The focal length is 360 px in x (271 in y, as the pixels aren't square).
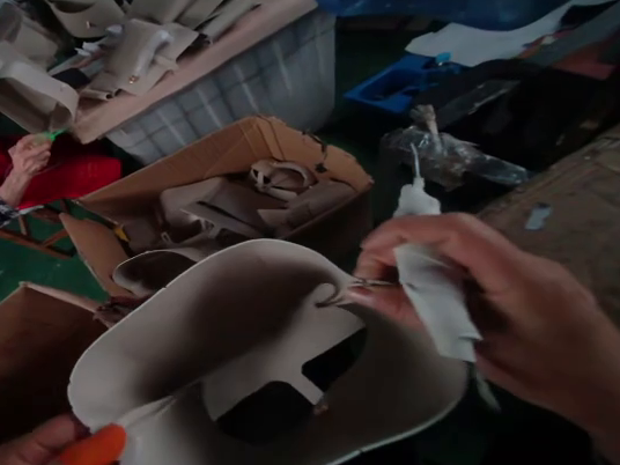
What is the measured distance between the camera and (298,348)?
40.0cm

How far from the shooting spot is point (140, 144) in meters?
0.857

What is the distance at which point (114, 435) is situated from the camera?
0.199m

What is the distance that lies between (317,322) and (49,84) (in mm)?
882

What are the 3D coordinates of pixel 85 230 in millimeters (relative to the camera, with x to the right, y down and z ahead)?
(-599, 0, 880)

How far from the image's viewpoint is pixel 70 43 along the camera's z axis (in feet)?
3.695

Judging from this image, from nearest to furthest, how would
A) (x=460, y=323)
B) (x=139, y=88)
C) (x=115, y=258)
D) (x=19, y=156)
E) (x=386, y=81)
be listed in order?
(x=460, y=323)
(x=19, y=156)
(x=139, y=88)
(x=115, y=258)
(x=386, y=81)

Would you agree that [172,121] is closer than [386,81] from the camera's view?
Yes

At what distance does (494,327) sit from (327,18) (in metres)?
1.038

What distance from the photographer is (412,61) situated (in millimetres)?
1278

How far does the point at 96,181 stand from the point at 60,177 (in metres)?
0.131

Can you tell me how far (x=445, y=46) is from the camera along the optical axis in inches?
51.50

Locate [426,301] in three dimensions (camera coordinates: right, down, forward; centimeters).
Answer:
(5.1, 4.3, 20.9)

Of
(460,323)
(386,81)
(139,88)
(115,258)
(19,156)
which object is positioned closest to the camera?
(460,323)

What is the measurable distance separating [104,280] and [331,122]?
3.505 feet

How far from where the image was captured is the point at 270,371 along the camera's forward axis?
1.289ft

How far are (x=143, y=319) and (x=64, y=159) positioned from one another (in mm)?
872

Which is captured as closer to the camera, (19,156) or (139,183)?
(19,156)

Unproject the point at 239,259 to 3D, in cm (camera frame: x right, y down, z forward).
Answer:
(-4.9, 2.7, 27.1)

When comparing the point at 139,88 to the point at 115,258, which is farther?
the point at 115,258

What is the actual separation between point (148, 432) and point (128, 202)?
0.920 meters

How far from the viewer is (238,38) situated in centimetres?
81.5

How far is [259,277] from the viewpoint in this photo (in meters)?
0.309
